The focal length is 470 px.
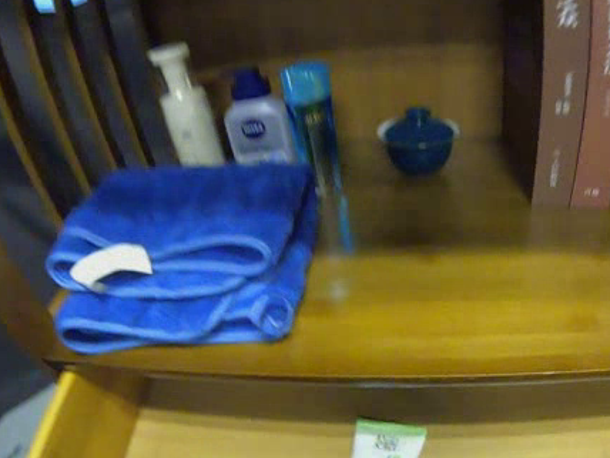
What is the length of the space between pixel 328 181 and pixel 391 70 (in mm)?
162

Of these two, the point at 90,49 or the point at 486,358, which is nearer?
the point at 486,358

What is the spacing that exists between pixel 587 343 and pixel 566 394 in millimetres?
121

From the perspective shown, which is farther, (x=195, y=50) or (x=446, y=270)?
(x=195, y=50)

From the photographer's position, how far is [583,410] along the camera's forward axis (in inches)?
11.49

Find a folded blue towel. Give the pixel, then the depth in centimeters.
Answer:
(180,254), 29.0 centimeters

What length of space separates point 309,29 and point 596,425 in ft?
1.620

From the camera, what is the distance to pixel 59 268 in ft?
0.935

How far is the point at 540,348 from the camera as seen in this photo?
23.1 cm

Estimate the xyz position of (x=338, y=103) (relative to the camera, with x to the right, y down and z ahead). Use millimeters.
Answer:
(32, -158, 494)

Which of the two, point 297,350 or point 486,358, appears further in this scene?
point 297,350

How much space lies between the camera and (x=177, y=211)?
1.060 feet

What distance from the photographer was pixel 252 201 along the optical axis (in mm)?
318

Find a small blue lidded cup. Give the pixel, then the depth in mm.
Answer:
[418, 140], 400 mm

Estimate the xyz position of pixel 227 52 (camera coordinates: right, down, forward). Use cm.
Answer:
(-9.0, -22.3, 47.5)

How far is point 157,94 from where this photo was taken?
0.476m

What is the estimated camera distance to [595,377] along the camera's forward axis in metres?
0.211

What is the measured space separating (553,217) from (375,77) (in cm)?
24.8

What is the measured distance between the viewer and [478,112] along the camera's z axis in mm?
467
